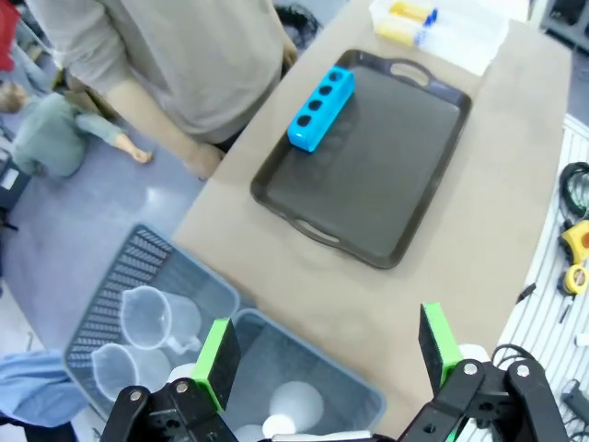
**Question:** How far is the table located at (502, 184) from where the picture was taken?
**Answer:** 529 millimeters

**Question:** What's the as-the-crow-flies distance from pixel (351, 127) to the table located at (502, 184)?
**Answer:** 305 millimeters

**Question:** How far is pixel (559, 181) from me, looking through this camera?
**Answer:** 634 millimeters

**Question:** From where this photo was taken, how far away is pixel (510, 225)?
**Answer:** 507 millimeters

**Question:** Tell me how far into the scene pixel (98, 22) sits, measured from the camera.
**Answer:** 403 millimeters

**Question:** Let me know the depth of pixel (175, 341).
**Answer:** 451 millimeters

